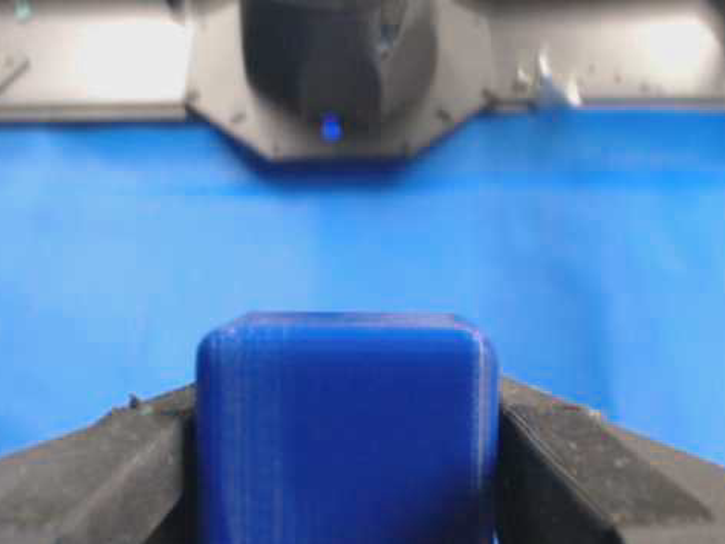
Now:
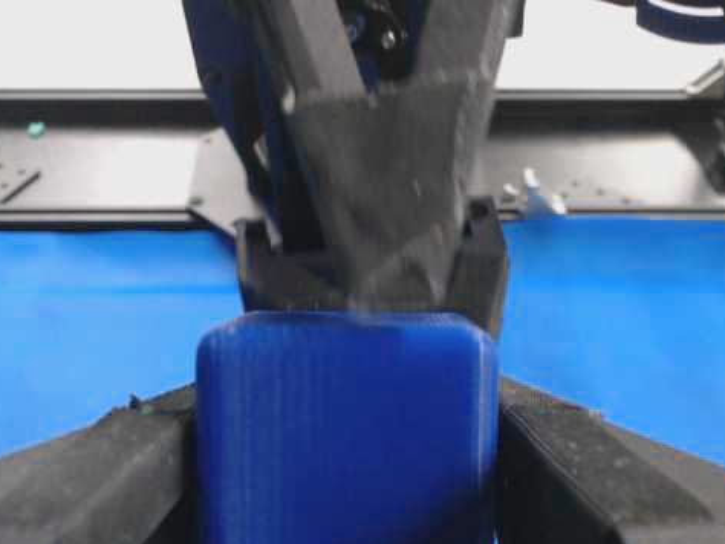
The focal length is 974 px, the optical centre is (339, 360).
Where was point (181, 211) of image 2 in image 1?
[177, 106]
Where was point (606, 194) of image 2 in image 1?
[624, 81]
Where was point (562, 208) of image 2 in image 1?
[577, 99]
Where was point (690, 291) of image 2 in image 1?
[709, 187]
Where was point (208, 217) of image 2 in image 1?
[206, 113]
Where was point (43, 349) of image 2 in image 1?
[40, 257]
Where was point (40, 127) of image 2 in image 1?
[27, 11]
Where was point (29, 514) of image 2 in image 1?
on the gripper
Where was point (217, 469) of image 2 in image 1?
moved
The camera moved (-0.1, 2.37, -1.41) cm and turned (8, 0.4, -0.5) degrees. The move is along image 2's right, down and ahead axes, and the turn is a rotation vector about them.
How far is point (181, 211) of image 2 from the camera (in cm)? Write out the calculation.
Match in image 1: (177, 106)
Lens distortion: small
Without the rotation = (177, 106) rotated by (-8, -0.4, 0.5) degrees = (176, 245)
Disparity in y = 245 − 211 = 34 px
Pixels from centre = 245 − 360 = -115 px
Depth = (focal length × move down − pixels from centre × move ahead) / disparity = (974 × 2.37 − (-115) × (-1.41)) / 34 = (2308.38 − 162.15) / 34 = 2146.23 / 34 = 63.1 cm
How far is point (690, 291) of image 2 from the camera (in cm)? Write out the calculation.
Match in image 1: (709, 187)
Lens distortion: small
Without the rotation = (709, 187) rotated by (-8, -0.4, 0.5) degrees = (697, 328)
Disparity in y = 328 − 291 = 37 px
Pixels from centre = 328 − 360 = -32 px
Depth = (focal length × move down − pixels from centre × move ahead) / disparity = (974 × 2.37 − (-32) × (-1.41)) / 37 = (2308.38 − 45.12) / 37 = 2263.26 / 37 = 61.2 cm
